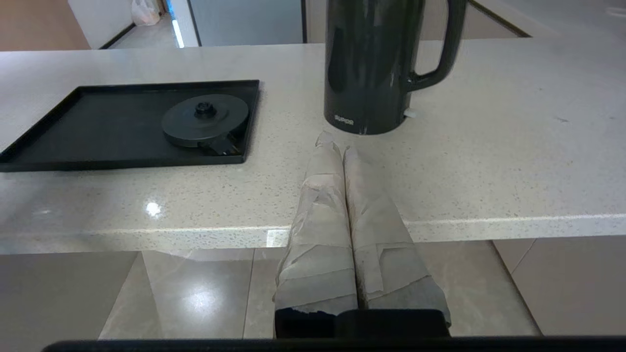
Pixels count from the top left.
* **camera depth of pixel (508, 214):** 14.4 inches
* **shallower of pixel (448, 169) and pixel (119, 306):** pixel (448, 169)
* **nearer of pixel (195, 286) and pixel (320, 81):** pixel (320, 81)
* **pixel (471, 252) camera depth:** 52.6 inches
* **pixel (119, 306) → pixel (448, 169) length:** 53.4 inches
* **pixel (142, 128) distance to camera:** 18.7 inches
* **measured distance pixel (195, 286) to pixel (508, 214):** 47.9 inches
